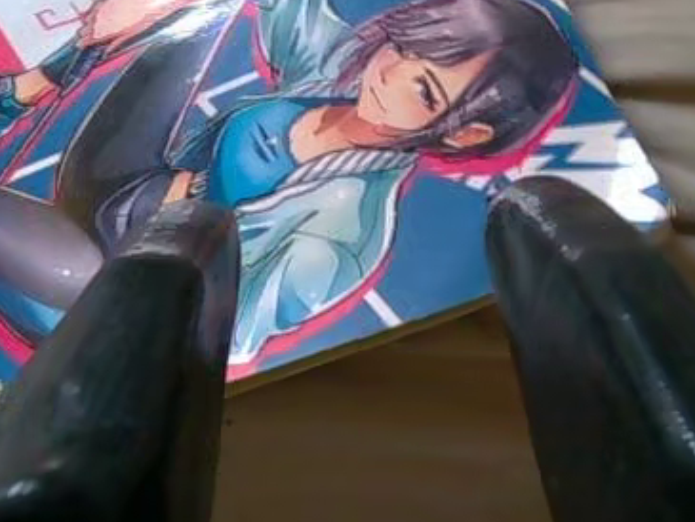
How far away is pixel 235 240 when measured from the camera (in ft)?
0.332

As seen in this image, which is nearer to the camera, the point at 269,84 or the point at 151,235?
the point at 151,235

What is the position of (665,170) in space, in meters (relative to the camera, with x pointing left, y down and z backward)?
(-0.077, -0.022, -0.182)

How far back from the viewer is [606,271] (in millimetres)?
71

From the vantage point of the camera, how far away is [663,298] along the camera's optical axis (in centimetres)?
6.7

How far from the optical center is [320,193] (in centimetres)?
18.5

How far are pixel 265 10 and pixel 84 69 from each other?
0.179 feet

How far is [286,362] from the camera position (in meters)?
0.177

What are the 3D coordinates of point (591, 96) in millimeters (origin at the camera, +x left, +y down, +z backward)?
(-58, -39, -178)

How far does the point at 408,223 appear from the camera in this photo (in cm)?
18.0

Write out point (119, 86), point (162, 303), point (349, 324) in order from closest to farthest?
1. point (162, 303)
2. point (349, 324)
3. point (119, 86)

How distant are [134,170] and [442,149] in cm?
8.1

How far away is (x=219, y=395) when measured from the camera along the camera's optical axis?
88 millimetres

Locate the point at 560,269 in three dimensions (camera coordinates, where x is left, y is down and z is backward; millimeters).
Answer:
(-21, 1, -76)

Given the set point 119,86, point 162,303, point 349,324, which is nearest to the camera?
point 162,303

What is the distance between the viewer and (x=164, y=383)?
63 mm

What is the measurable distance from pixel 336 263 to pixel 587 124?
68 mm

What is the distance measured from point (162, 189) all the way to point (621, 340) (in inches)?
5.93

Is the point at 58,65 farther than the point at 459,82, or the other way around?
the point at 58,65

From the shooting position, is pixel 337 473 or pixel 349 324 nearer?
pixel 349 324

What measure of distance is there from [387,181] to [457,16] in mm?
47

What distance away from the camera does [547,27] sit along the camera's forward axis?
0.184m
